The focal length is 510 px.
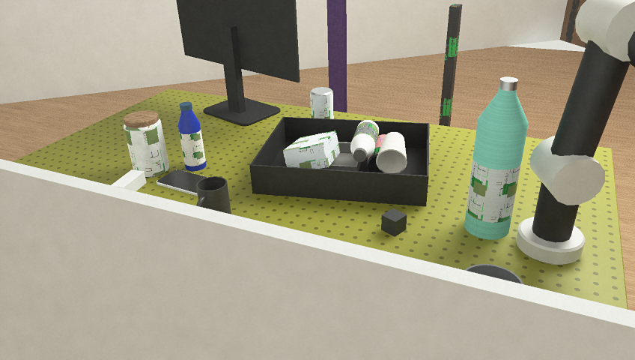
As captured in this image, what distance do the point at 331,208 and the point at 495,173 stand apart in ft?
1.18

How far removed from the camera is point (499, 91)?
89.5cm

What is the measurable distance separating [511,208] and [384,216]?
0.805 feet

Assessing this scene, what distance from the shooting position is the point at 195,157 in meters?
1.28

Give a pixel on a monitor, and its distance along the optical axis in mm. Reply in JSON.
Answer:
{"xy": [242, 46], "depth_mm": 1529}

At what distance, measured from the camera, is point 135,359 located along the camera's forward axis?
0.75 m

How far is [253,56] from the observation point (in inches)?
59.59

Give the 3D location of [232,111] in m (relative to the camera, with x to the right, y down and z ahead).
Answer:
(-0.276, -0.223, 1.641)

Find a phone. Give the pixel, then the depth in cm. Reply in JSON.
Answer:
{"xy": [181, 181], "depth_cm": 123.3}

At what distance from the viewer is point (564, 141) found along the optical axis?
84.5 centimetres

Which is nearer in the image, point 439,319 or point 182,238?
point 439,319

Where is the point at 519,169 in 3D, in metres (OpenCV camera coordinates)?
(0.376, -0.019, 0.942)

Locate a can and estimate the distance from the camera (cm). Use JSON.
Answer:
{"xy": [321, 103], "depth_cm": 143.5}

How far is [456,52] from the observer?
8.318 feet

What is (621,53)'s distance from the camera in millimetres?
745

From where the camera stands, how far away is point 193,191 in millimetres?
1188

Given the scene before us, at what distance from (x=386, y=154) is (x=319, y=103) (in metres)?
0.33

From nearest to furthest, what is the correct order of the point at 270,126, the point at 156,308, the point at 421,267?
the point at 421,267, the point at 156,308, the point at 270,126

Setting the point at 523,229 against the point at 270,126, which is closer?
the point at 523,229

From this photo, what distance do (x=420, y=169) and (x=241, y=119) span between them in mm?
609

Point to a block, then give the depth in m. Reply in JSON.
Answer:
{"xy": [394, 222], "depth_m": 1.002}
